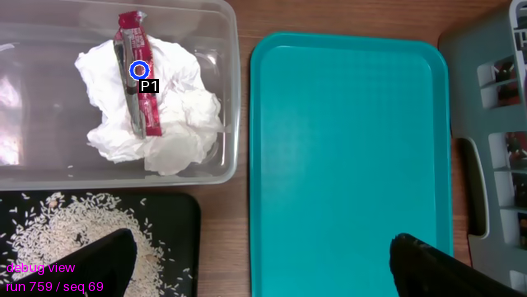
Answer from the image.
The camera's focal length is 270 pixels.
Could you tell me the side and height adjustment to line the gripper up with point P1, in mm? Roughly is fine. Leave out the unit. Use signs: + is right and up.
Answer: (-127, 25)
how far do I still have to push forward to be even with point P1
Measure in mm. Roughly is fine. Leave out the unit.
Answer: 209
